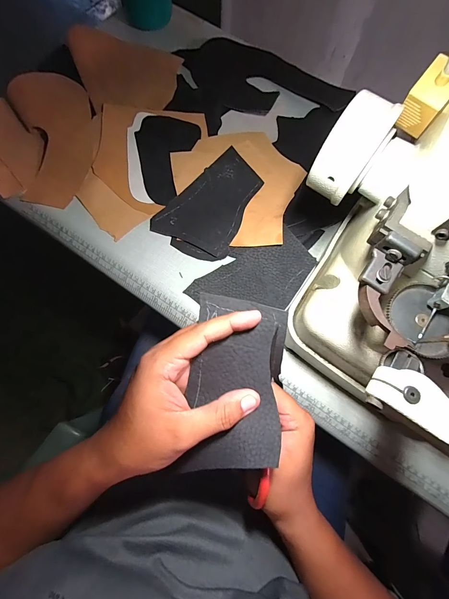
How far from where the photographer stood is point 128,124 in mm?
434

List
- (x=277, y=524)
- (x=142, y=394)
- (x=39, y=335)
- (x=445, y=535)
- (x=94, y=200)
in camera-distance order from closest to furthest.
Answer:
(x=142, y=394) → (x=277, y=524) → (x=94, y=200) → (x=39, y=335) → (x=445, y=535)

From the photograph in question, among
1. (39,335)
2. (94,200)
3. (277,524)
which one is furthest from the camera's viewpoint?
(39,335)

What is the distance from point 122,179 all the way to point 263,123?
0.828 ft

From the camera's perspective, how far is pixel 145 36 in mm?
561

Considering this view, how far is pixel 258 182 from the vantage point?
0.43 metres

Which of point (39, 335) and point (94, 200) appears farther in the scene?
point (39, 335)

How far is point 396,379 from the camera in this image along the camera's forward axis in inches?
6.88

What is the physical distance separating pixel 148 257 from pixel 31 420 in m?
0.49

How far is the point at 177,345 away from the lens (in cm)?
22.7

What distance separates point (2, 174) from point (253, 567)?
60.0cm

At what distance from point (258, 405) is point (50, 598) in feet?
0.65

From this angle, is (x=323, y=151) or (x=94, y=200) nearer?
(x=323, y=151)

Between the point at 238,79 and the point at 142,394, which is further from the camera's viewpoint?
the point at 238,79

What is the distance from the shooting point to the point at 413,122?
0.858 ft

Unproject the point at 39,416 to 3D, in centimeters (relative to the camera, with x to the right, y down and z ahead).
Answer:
(-40.9, 25.8, 63.5)

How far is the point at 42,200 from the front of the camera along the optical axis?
431 millimetres

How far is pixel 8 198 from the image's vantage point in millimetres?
432

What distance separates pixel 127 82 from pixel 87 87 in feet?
0.20

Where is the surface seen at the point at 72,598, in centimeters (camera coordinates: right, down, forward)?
(-10.9, 21.4, 20.5)

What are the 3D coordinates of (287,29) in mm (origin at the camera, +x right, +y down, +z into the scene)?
(213, -920, 977)

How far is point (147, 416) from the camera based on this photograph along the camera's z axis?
21.7 cm

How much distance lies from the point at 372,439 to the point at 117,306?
24.81 inches
